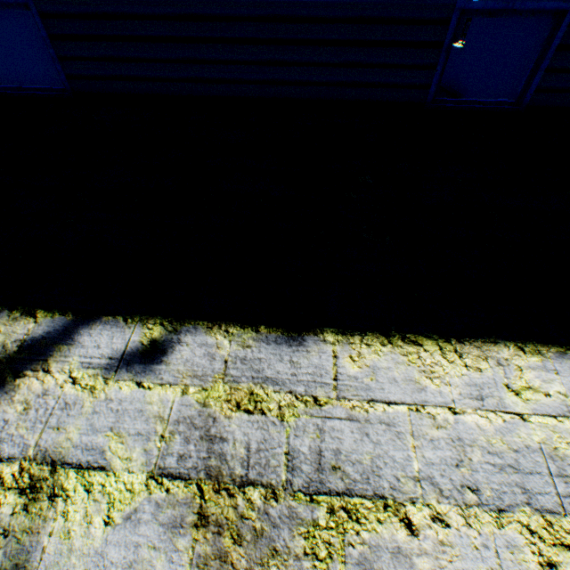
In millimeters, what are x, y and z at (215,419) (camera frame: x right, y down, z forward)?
(-329, 643, 1358)

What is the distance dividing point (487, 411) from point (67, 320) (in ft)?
7.56

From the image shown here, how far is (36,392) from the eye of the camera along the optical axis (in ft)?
4.71

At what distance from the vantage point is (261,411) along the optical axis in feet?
4.52

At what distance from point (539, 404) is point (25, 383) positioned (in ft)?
8.44

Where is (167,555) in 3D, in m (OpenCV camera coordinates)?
(-0.45, 1.03, 1.09)

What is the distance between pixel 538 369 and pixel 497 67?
8.09 meters

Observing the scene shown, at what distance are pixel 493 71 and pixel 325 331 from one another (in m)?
8.50

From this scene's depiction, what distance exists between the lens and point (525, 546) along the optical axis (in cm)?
110

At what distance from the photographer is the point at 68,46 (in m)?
2.98

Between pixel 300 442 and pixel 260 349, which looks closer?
pixel 300 442

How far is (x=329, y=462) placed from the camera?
4.13 ft

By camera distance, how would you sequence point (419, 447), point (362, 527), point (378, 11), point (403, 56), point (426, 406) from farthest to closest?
point (403, 56) > point (378, 11) > point (426, 406) > point (419, 447) > point (362, 527)

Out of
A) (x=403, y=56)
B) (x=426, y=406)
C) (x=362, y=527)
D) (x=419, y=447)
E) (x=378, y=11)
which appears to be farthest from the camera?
(x=403, y=56)

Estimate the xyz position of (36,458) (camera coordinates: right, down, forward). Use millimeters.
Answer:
(-1113, 775, 1274)

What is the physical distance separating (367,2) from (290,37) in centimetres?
74

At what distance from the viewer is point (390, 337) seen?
1591mm

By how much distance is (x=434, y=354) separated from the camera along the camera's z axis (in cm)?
154

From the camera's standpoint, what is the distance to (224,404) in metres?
1.40

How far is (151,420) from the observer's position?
1.36 metres

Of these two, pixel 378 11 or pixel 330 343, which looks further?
pixel 378 11

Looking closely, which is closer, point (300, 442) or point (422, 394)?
point (300, 442)

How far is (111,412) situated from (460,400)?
5.59 feet
